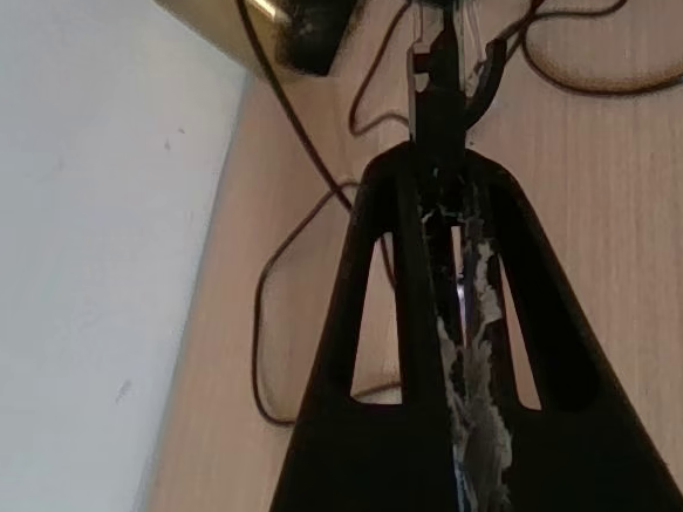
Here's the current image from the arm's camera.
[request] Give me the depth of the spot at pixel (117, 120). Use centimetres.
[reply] about 49.7 cm
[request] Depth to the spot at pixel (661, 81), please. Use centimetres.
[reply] about 33.7 cm
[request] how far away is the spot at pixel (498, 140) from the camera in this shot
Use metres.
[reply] about 0.391 m
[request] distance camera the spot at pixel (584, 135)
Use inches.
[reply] about 14.0 in
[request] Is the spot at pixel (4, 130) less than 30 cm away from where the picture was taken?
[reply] no
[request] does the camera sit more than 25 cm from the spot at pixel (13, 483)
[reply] yes
